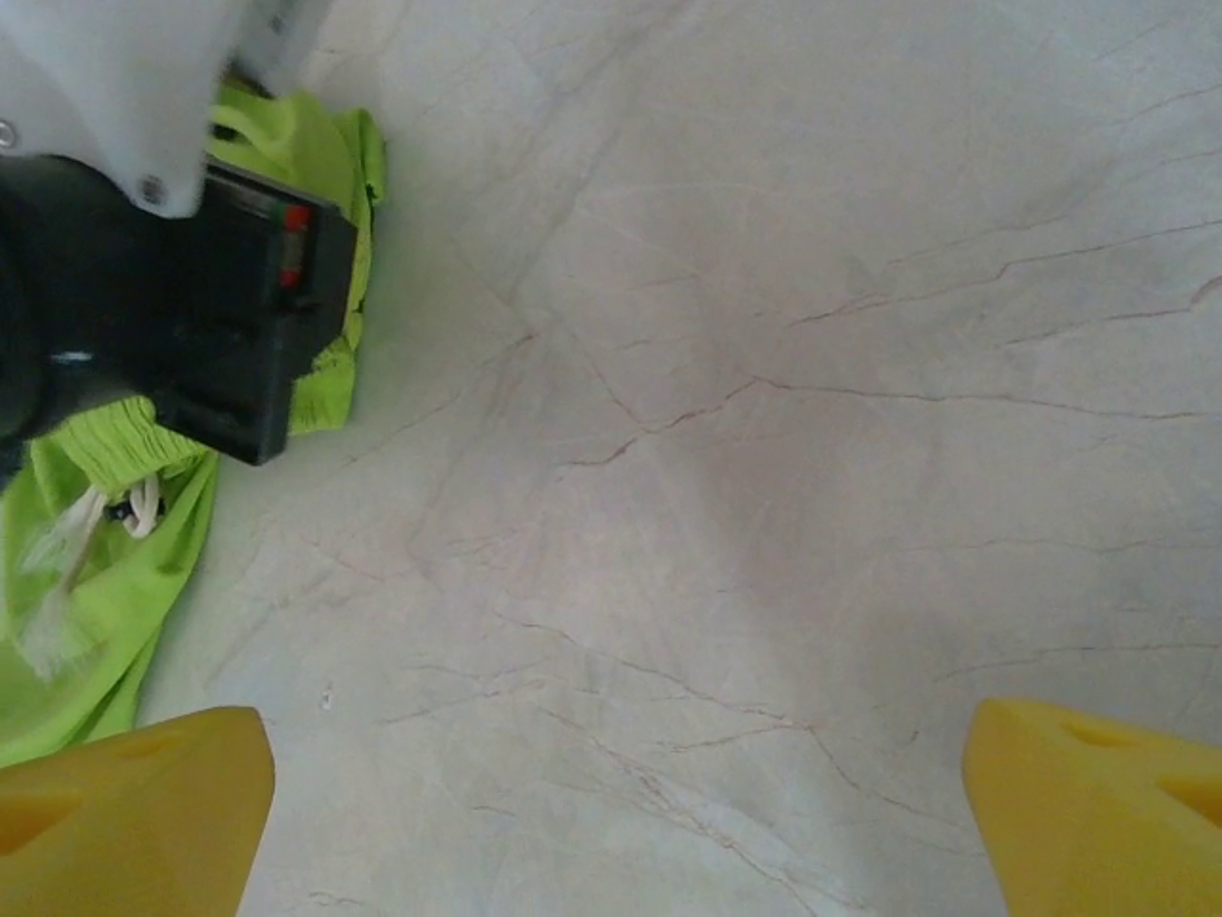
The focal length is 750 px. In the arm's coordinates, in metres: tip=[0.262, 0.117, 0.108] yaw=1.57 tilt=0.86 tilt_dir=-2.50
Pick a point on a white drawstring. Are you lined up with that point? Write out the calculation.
White drawstring: at (67, 554)
Spot straight below the gripper: (857, 678)
Error right in the picture ≈ -0.391 m
Error up in the picture ≈ 0.046 m
Picture right, in the arm's axes = (cos(yaw), sin(yaw)) = (cos(1.57), sin(1.57)) = (0.001, 1.000)
Picture up, in the arm's axes = (-sin(yaw), cos(yaw)) = (-1.000, 0.001)
Move = error right × picture right + error up × picture up = -0.391 × (0.001, 1.000) + 0.046 × (-1.000, 0.001) = (-0.046, -0.391) m
Goal = tip + move = (0.262, 0.117) + (-0.046, -0.391) = (0.216, -0.274) m
Length of the move = √((-0.046)² + (-0.391)²) = 0.394 m
Lined up (within 0.02 m)? 0.394 ≥ 0.02, so no
